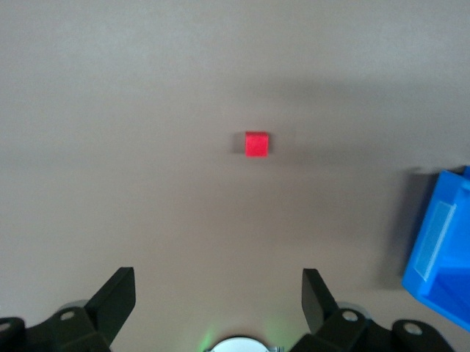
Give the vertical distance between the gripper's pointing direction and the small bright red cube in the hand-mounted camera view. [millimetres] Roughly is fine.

Move 99 mm up.

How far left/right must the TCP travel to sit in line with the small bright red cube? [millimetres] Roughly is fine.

38 mm right, more or less.

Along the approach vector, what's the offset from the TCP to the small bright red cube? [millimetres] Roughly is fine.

Looks like 291 mm.

